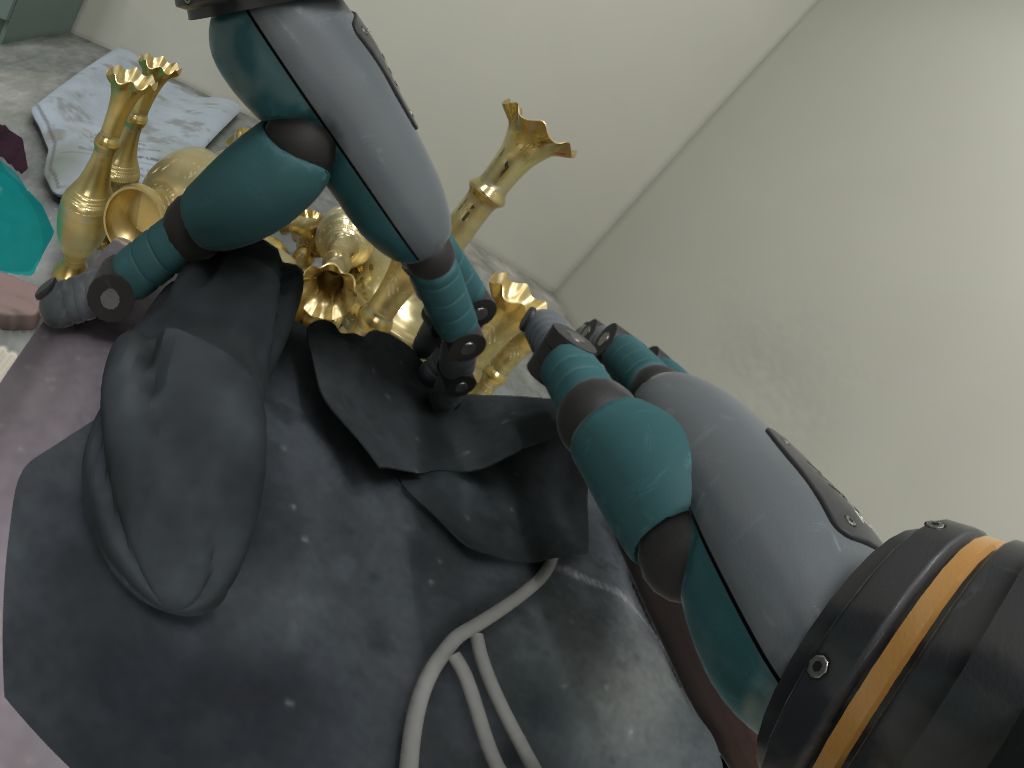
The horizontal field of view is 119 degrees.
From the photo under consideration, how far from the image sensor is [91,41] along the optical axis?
882 millimetres

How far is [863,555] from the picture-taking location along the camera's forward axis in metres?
0.067

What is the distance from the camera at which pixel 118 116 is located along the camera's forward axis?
0.349m

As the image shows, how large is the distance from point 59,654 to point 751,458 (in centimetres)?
15.2

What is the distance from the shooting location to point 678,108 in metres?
1.594

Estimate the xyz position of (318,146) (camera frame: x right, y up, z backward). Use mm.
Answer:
(-49, 60, -109)

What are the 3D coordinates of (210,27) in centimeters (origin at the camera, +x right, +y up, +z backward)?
(-7.9, 9.3, -8.8)

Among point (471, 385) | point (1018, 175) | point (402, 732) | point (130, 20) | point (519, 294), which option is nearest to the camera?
point (402, 732)

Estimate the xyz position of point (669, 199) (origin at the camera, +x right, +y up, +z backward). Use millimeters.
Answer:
(581, 680, -1669)

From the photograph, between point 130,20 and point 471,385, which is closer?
point 471,385

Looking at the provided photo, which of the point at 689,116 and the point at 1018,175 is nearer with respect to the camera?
the point at 1018,175

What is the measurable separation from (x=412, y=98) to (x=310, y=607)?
162.3cm

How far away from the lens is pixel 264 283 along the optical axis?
135 mm

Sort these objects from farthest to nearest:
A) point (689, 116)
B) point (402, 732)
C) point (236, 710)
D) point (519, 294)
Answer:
1. point (689, 116)
2. point (519, 294)
3. point (402, 732)
4. point (236, 710)

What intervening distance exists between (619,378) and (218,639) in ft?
0.450

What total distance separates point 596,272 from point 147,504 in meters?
1.874

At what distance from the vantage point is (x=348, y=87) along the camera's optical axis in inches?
4.02

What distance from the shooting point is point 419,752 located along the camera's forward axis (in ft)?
0.324

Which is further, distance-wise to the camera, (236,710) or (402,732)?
(402,732)

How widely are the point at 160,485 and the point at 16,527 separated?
0.048 meters

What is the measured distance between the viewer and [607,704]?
14.9cm

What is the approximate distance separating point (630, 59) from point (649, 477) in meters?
1.813

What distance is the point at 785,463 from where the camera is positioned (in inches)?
3.52
